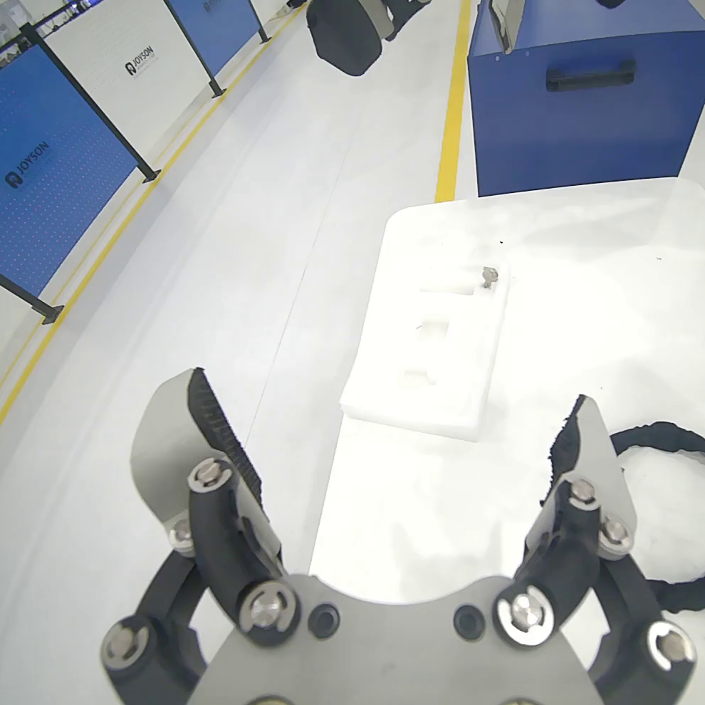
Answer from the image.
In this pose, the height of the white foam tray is 40 millimeters.
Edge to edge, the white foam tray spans 209 millimeters.
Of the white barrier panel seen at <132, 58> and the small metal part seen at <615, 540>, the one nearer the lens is the small metal part.
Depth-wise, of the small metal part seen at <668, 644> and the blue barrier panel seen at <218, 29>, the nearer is the small metal part.
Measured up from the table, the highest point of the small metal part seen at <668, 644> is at 366 millimeters.
